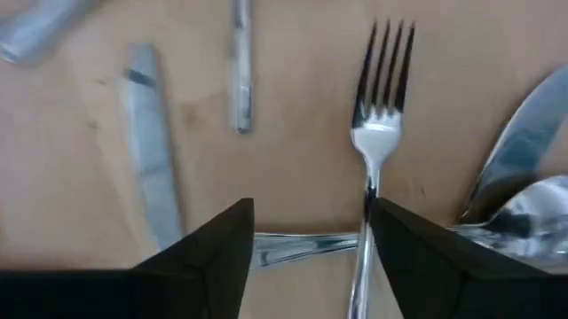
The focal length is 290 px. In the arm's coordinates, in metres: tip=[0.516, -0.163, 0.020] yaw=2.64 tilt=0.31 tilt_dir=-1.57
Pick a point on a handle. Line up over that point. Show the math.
Handle: at (297, 245)
Going straight down, the gripper lands at: (316, 199)
Error right in the image ≈ -0.009 m
Error up in the image ≈ -0.022 m
Image right, in the arm's axes = (cos(yaw), sin(yaw)) = (cos(2.64), sin(2.64)) = (-0.877, 0.481)
Image up, in the arm's axes = (-sin(yaw), cos(yaw)) = (-0.481, -0.877)
Move = error right · image right + error up · image up = -0.009 · (-0.877, 0.481) + (-0.022) · (-0.481, -0.877) = (0.018, 0.015) m
New position = tip + move = (0.516, -0.163) + (0.018, 0.015) = (0.534, -0.148) m
Length of the move = √(0.018² + 0.015²) = 0.023 m
Lined up before moving (within 0.02 m)? 0.023 ≥ 0.02, so no
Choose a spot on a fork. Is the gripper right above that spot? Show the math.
Fork: at (378, 133)
Going straight down, the gripper lands at: (316, 199)
Error right in the image ≈ 0.026 m
Error up in the image ≈ 0.030 m
Image right, in the arm's axes = (cos(yaw), sin(yaw)) = (cos(2.64), sin(2.64)) = (-0.877, 0.481)
Image up, in the arm's axes = (-sin(yaw), cos(yaw)) = (-0.481, -0.877)
Move = error right · image right + error up · image up = 0.026 · (-0.877, 0.481) + 0.030 · (-0.481, -0.877) = (-0.037, -0.014) m
New position = tip + move = (0.516, -0.163) + (-0.037, -0.014) = (0.479, -0.177) m
Length of the move = √((-0.037)² + (-0.014)²) = 0.040 m
Lined up (within 0.02 m)? 0.040 ≥ 0.02, so no
